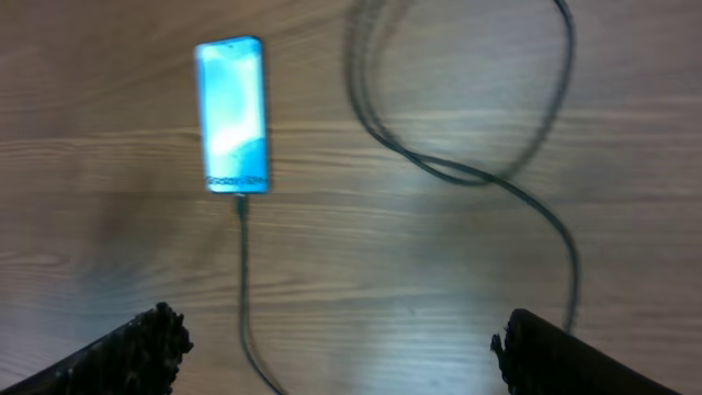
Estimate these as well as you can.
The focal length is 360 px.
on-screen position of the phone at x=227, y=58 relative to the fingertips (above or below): Above
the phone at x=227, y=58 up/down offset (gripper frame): Up by 4.8 cm
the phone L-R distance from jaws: Left by 12.5 cm
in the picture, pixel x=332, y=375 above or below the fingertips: Below
